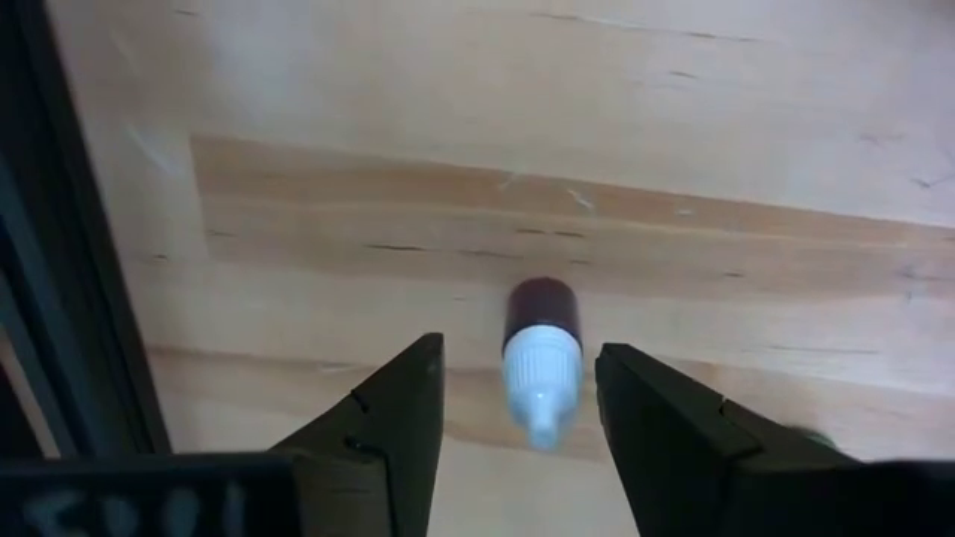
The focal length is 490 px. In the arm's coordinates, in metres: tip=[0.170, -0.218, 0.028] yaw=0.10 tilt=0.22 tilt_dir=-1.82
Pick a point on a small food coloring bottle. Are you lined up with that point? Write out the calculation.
Small food coloring bottle: pixel (537, 351)
Spot straight below the gripper: (526, 331)
Offset right in the picture: about 0.003 m
Offset up in the picture: about -0.002 m
Picture right, in the arm's axes = (cos(yaw), sin(yaw)) = (cos(0.10), sin(0.10)) = (0.995, 0.100)
Picture up, in the arm's axes = (-sin(yaw), cos(yaw)) = (-0.100, 0.995)
Move = offset right * picture right + offset up * picture up = 0.003 * (0.995, 0.100) + (-0.002) * (-0.100, 0.995) = (0.003, -0.002) m
New position = tip + move = (0.170, -0.218) + (0.003, -0.002) = (0.173, -0.220) m
Distance to move = sqrt(0.003^2 + (-0.002)^2) = 0.004 m
Lined up (within 0.02 m)? 0.004 < 0.02, so yes
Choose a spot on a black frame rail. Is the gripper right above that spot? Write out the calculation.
Black frame rail: pixel (61, 269)
Spot straight below the gripper: (526, 331)
Offset right in the picture: about -0.125 m
Offset up in the picture: about 0.008 m
Picture right, in the arm's axes = (cos(yaw), sin(yaw)) = (cos(0.10), sin(0.10)) = (0.995, 0.100)
Picture up, in the arm's axes = (-sin(yaw), cos(yaw)) = (-0.100, 0.995)
Move = offset right * picture right + offset up * picture up = -0.125 * (0.995, 0.100) + 0.008 * (-0.100, 0.995) = (-0.125, -0.005) m
New position = tip + move = (0.170, -0.218) + (-0.125, -0.005) = (0.045, -0.223) m
Distance to move = sqrt((-0.125)^2 + (-0.005)^2) = 0.125 m
Lined up (within 0.02 m)? 0.125 >= 0.02, so no
